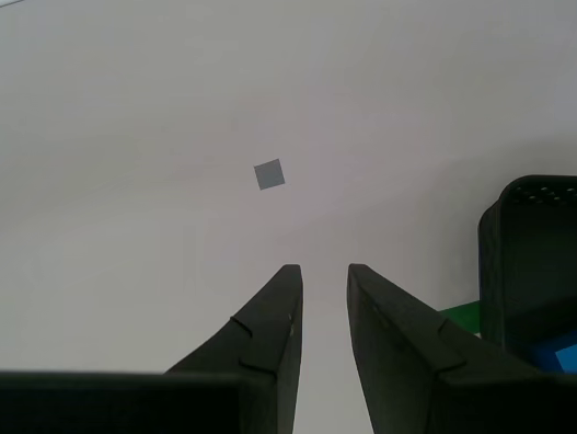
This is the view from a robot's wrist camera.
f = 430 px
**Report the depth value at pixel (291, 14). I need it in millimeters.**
The depth is 401 millimeters.

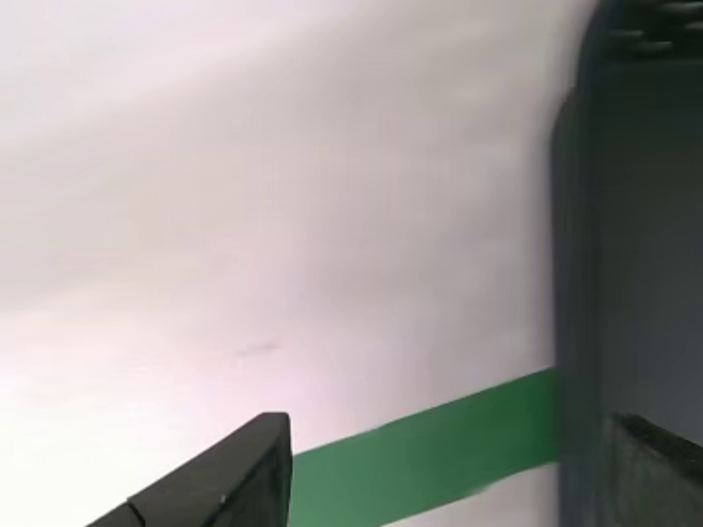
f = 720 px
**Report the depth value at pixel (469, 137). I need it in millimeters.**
The depth is 181 millimeters.

